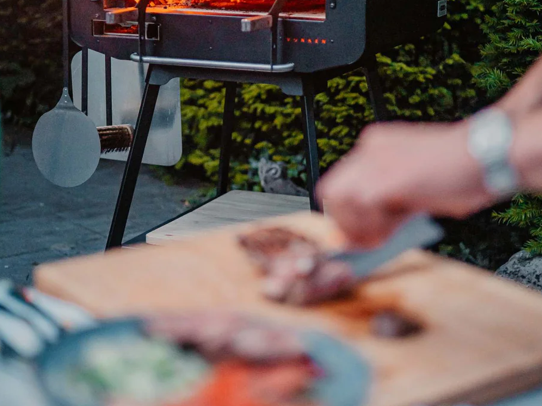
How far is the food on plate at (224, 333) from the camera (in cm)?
99.1
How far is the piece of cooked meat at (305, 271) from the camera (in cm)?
122.4
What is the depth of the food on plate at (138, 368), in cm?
94.4
